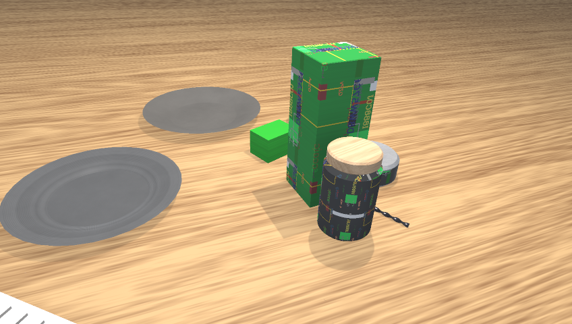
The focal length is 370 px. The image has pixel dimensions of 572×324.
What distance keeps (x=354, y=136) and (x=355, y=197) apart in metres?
0.094

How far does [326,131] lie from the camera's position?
1.417ft

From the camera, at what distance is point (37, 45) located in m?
1.069

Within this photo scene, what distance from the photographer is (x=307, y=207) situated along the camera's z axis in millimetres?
485

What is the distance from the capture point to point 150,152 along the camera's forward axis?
0.557 metres

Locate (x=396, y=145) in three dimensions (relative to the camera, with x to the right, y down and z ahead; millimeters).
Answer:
(191, -28, 639)

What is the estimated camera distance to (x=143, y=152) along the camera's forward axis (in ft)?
1.826

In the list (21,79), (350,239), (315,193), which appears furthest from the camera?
(21,79)

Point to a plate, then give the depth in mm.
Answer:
[201, 110], 722 mm

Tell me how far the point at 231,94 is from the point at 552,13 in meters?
1.984

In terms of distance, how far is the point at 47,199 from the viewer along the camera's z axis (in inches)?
18.58

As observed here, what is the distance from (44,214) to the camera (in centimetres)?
44.7

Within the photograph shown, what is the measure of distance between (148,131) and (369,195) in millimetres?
422

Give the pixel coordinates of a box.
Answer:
[326, 107]

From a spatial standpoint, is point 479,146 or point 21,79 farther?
point 21,79

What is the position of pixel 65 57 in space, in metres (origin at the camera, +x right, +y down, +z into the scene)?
(-0.585, -0.276, 0.983)

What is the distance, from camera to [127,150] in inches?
22.04

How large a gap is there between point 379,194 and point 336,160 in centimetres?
16.0

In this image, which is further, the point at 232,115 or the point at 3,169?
the point at 232,115

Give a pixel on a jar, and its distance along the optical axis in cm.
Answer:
[349, 187], 38.8 cm
